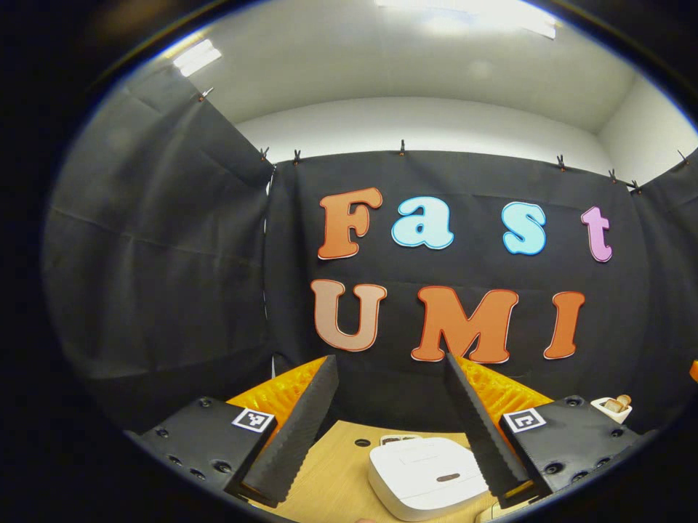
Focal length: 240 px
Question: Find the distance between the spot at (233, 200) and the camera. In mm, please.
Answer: Around 865mm.

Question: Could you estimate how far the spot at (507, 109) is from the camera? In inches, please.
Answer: That's 38.4in.

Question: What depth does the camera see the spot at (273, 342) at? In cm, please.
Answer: It's about 97.3cm away.

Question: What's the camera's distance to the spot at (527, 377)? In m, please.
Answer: Around 0.561m.

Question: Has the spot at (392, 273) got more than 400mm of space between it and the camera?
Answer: yes

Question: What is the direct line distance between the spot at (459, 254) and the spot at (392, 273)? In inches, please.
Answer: I'd say 9.9in.

